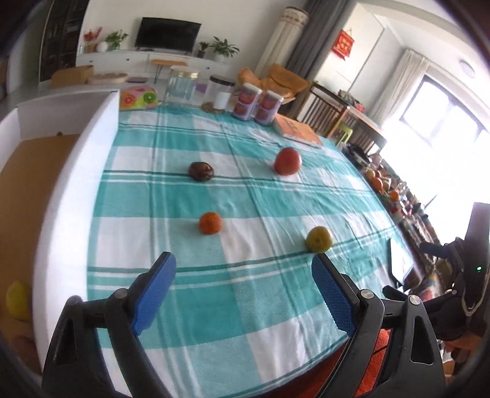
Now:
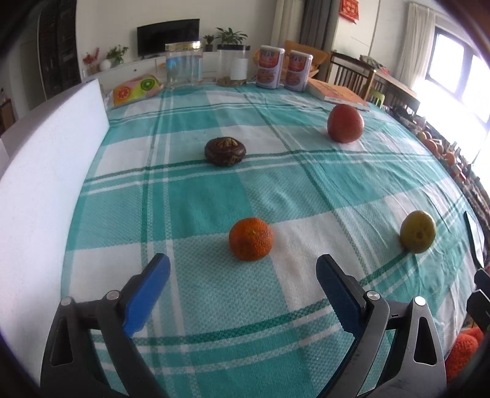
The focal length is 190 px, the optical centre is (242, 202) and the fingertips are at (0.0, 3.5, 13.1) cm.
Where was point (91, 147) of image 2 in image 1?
[108, 146]
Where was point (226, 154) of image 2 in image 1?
[202, 174]
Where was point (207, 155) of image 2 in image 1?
[190, 172]
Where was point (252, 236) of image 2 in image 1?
[211, 221]
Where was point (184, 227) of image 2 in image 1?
[175, 212]
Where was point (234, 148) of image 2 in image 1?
[207, 171]
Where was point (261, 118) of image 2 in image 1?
[228, 148]
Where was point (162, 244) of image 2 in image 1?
[162, 219]
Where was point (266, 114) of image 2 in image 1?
[233, 145]
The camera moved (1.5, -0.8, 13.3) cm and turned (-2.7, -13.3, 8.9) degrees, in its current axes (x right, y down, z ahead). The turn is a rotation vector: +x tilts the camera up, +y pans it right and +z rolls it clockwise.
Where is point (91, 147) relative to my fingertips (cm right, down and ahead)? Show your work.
Same point in image 1: (108, 146)
Lens distortion: too large to triangulate
Depth by eye ≈ 19.2 cm
Right of the camera ≈ -20.9 cm
Down from the camera ≈ -7.6 cm
From the fingertips = (right, down, depth) - fingertips = (-20.9, -7.6, 19.2) - (0.0, 3.5, 13.1) = (-20.9, -11.1, 6.1) cm
Between the fingers? no
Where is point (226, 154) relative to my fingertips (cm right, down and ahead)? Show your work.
Same point in image 1: (202, 174)
Lens distortion: too large to triangulate
Depth by eye ≈ 19.4 cm
Right of the camera = (x - centre x) × depth / focal length = (226 - 242) × 19.4 / 190 = -1.6 cm
Down from the camera = (y - centre y) × depth / focal length = (154 - 202) × 19.4 / 190 = -4.9 cm
From the fingertips = (right, down, depth) - fingertips = (-1.6, -4.9, 19.4) - (0.0, 3.5, 13.1) = (-1.6, -8.4, 6.3) cm
Between the fingers? no
